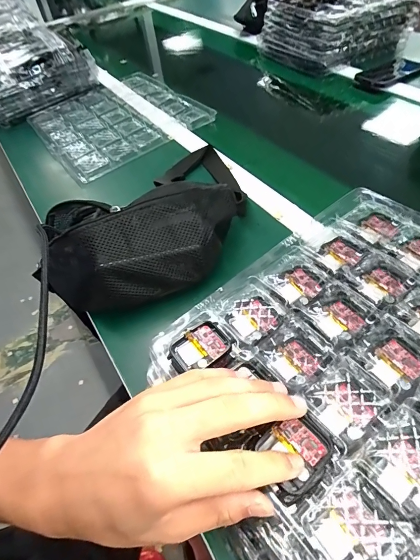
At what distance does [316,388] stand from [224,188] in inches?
12.54

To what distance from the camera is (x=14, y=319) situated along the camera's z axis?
4.584 feet

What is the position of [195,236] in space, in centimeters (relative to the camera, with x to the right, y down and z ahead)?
(-1.7, -5.3, 41.9)

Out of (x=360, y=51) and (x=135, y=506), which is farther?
(x=360, y=51)

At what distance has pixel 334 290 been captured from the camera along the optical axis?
0.302 meters

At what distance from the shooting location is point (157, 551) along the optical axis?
2.831 ft

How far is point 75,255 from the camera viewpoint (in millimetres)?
419

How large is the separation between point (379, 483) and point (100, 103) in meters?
0.878

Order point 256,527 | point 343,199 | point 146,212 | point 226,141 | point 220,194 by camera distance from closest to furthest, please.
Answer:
point 256,527, point 343,199, point 146,212, point 220,194, point 226,141

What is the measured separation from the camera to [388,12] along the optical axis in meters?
0.771

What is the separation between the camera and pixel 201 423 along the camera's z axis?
0.635 ft

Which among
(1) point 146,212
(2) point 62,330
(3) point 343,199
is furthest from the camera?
(2) point 62,330

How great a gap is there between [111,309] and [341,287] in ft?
0.879

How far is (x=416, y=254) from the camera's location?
1.050 ft

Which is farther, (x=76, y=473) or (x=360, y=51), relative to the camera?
(x=360, y=51)

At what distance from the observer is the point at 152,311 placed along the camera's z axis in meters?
0.431

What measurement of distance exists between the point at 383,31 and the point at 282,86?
0.851 ft

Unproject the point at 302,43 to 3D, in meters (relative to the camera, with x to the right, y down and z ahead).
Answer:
(0.222, -0.569, 0.822)

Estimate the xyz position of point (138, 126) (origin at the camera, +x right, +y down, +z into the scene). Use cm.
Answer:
(-15.1, -32.3, 72.0)

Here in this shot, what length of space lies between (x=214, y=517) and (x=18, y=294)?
4.812 ft

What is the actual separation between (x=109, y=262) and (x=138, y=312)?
0.249 ft

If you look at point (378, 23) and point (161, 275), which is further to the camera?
point (378, 23)

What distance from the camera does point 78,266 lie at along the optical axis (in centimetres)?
42.7
